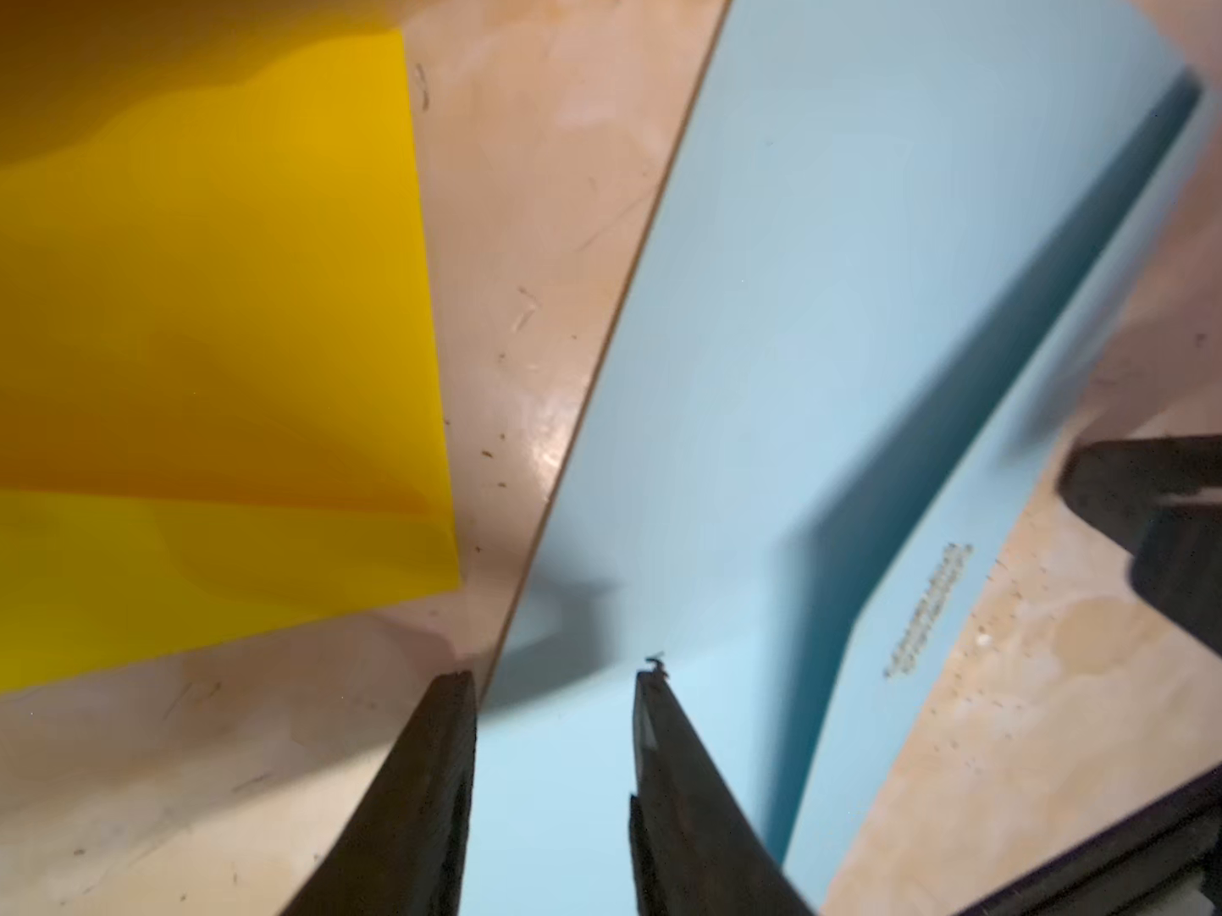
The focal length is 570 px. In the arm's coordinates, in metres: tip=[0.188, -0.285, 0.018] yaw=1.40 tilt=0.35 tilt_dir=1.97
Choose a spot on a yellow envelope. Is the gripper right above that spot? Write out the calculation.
Yellow envelope: at (85, 420)
Going straight down, the gripper lands at: (527, 669)
Error right in the picture ~ -0.058 m
Error up in the picture ~ 0.052 m
Picture right, in the arm's axes = (cos(yaw), sin(yaw)) = (cos(1.40), sin(1.40)) = (0.170, 0.985)
Picture up, in the arm's axes = (-sin(yaw), cos(yaw)) = (-0.985, 0.170)
Move = error right * picture right + error up * picture up = -0.058 * (0.170, 0.985) + 0.052 * (-0.985, 0.170) = (-0.061, -0.048) m
Goal = tip + move = (0.188, -0.285) + (-0.061, -0.048) = (0.127, -0.333) m
Distance to move = sqrt((-0.061)**2 + (-0.048)**2) = 0.078 m
Lined up (within 0.02 m)? 0.078 >= 0.02, so no
